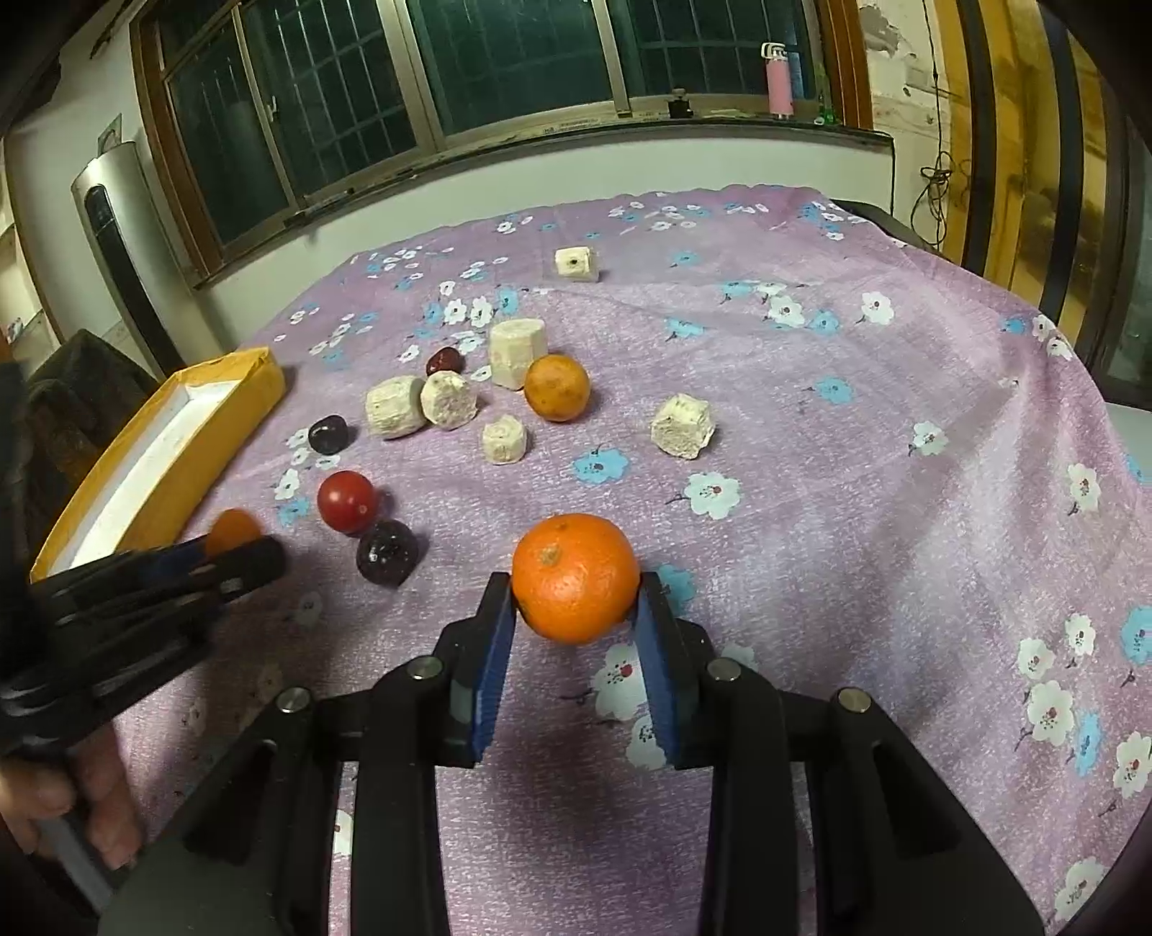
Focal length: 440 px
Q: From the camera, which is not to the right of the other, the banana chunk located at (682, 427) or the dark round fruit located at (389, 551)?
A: the dark round fruit
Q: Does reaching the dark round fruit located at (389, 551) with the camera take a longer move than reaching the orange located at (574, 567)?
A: yes
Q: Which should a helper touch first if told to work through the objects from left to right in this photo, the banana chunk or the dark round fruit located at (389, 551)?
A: the dark round fruit
